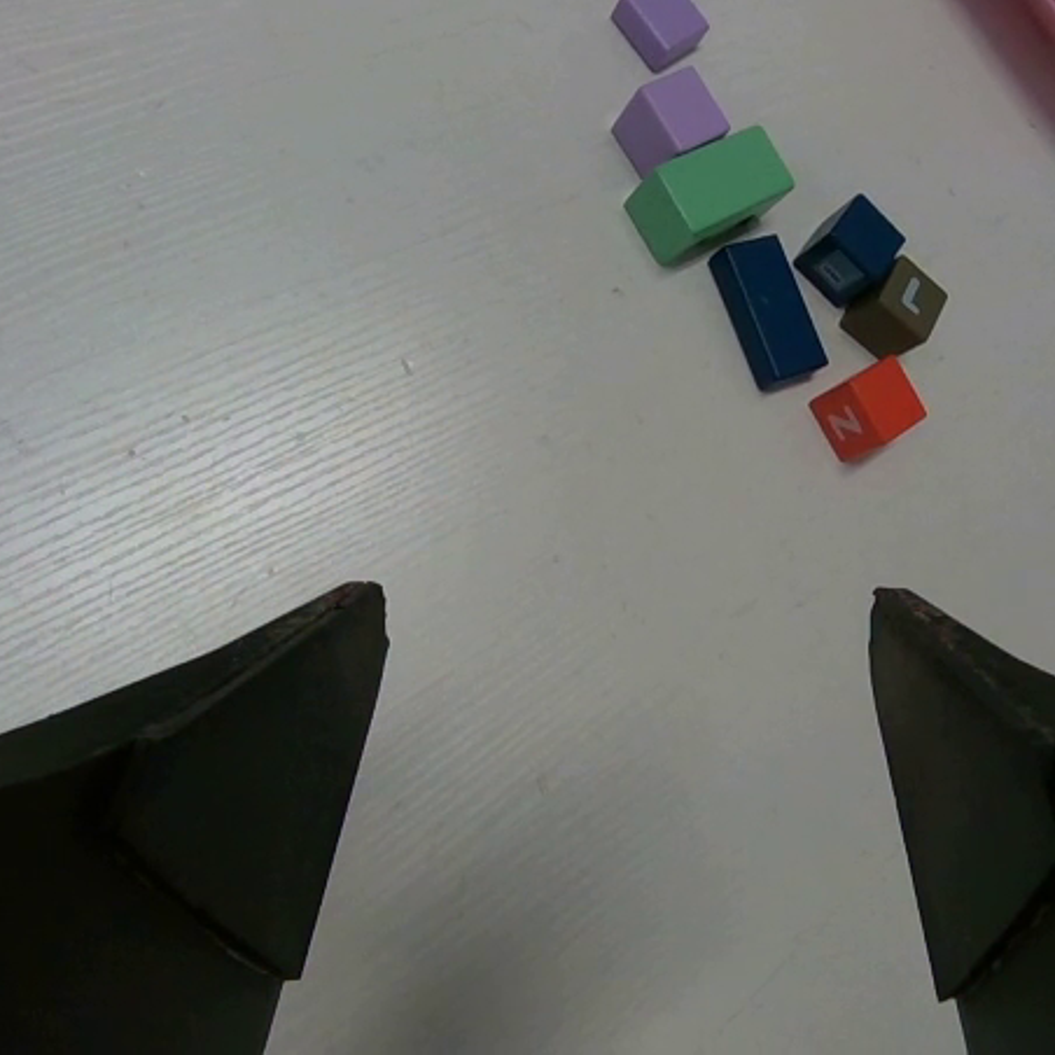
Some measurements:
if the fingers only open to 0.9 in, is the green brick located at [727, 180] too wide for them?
yes
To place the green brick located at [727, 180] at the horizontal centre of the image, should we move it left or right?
left
